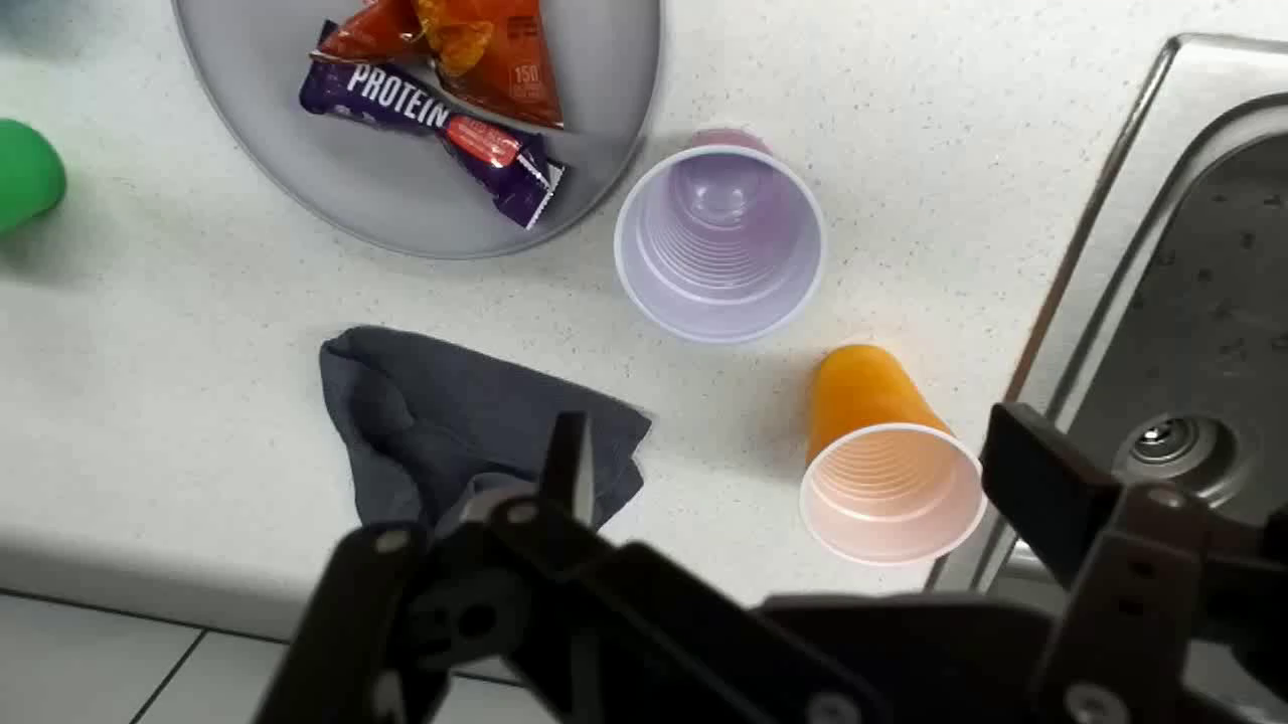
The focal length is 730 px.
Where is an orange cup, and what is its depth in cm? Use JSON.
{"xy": [892, 494], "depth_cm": 42.3}
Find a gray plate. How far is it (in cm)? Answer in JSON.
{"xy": [373, 179], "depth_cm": 44.1}
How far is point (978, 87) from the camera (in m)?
0.385
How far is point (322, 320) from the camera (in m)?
0.499
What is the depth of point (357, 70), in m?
0.389
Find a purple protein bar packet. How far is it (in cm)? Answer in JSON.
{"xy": [377, 97], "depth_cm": 39.0}
